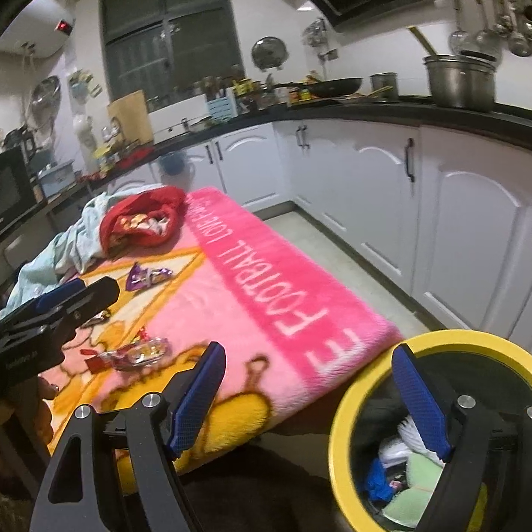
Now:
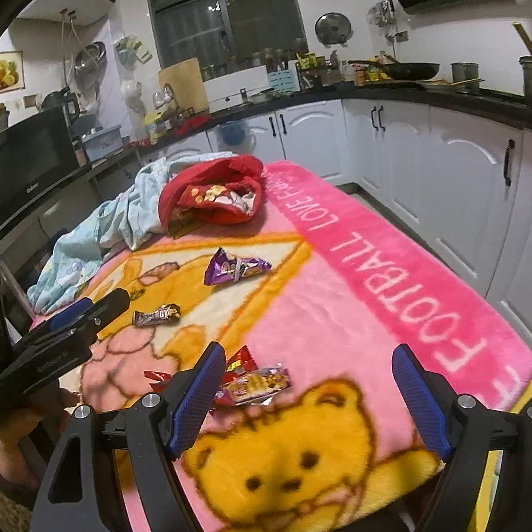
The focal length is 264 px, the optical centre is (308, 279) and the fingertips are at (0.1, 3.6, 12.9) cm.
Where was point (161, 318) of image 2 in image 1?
[97, 319]
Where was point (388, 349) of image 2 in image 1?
[240, 322]
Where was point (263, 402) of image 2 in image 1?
[152, 364]
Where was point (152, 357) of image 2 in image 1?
[90, 346]
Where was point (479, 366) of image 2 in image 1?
[316, 330]
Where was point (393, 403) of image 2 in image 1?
[235, 359]
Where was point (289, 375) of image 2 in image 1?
[169, 344]
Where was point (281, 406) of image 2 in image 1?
[163, 366]
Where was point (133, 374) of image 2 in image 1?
[77, 360]
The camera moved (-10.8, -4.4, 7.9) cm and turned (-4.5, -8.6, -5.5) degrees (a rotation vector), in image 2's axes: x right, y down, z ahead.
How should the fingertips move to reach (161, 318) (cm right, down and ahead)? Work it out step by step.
In image 1: (97, 319)
Lens distortion: significant, but it mostly cancels in the depth
With the camera's turn undone = (97, 319) rotated by (4.5, 8.6, 5.5) degrees = (155, 279)
Disparity in y = 279 − 318 = -39 px
Pixels from centre = 279 − 279 = 0 px
Depth = (focal length × move down − pixels from centre × move ahead) / disparity = (264 × (-4.4) − 0 × 7.9) / (-39) = (-1161.6 − 0) / (-39) = -1161.6 / (-39) = 29.8 cm
Right of the camera ≈ -18.9 cm
Down from the camera ≈ 5.0 cm
Offset = (right, down, depth) − fingertips = (-18.9, 5.0, 29.8) − (0.1, 3.6, 12.9) = (-19.0, 1.4, 16.9) cm
Between the fingers? no
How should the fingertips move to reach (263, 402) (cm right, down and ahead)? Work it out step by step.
In image 1: (152, 364)
Lens distortion: significant, but it mostly cancels in the depth
With the camera's turn undone = (152, 364) rotated by (4.5, 8.6, 5.5) degrees = (198, 324)
Disparity in y = 324 − 402 = -78 px
Pixels from centre = 324 − 279 = 45 px
Depth = (focal length × move down − pixels from centre × move ahead) / disparity = (264 × (-4.4) − 45 × 7.9) / (-78) = (-1161.6 − 355.5) / (-78) = -1517.1 / (-78) = 19.4 cm
Right of the camera ≈ -3.7 cm
Down from the camera ≈ 9.9 cm
Offset = (right, down, depth) − fingertips = (-3.7, 9.9, 19.4) − (0.1, 3.6, 12.9) = (-3.8, 6.3, 6.5) cm
Between the fingers? no
